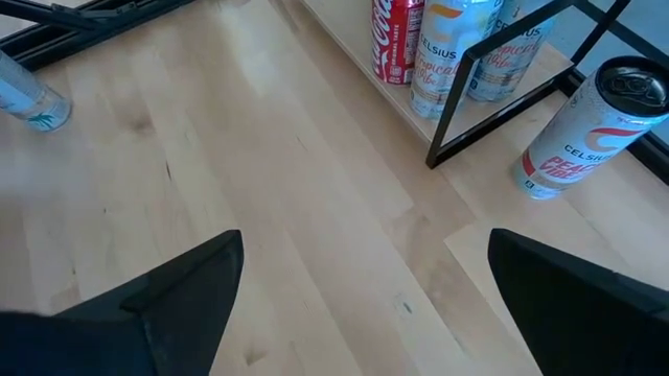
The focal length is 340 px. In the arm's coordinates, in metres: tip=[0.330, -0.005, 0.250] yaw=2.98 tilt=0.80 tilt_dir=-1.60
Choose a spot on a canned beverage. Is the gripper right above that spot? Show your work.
Canned beverage: pixel (617, 106)
Spot straight below the gripper: (379, 312)
Offset right in the image ≈ 0.176 m
Offset up in the image ≈ 0.123 m
Image right, in the arm's axes = (cos(yaw), sin(yaw)) = (cos(2.98), sin(2.98)) = (-0.987, 0.161)
Image up, in the arm's axes = (-sin(yaw), cos(yaw)) = (-0.161, -0.987)
Move = offset right × image right + offset up × image up = 0.176 × (-0.987, 0.161) + 0.123 × (-0.161, -0.987) = (-0.194, -0.093) m
New position = tip + move = (0.330, -0.005) + (-0.194, -0.093) = (0.136, -0.098) m
Distance to move = √((-0.194)² + (-0.093)²) = 0.215 m
Lined up (within 0.02 m)? 0.215 ≥ 0.02, so no
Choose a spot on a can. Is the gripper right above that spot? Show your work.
Can: pixel (387, 17)
Spot straight below the gripper: (379, 312)
Offset right in the image ≈ 0.022 m
Offset up in the image ≈ 0.244 m
Image right, in the arm's axes = (cos(yaw), sin(yaw)) = (cos(2.98), sin(2.98)) = (-0.987, 0.161)
Image up, in the arm's axes = (-sin(yaw), cos(yaw)) = (-0.161, -0.987)
Move = offset right × image right + offset up × image up = 0.022 × (-0.987, 0.161) + 0.244 × (-0.161, -0.987) = (-0.061, -0.237) m
New position = tip + move = (0.330, -0.005) + (-0.061, -0.237) = (0.269, -0.242) m
Distance to move = √((-0.061)² + (-0.237)²) = 0.245 m
Lined up (within 0.02 m)? 0.245 ≥ 0.02, so no
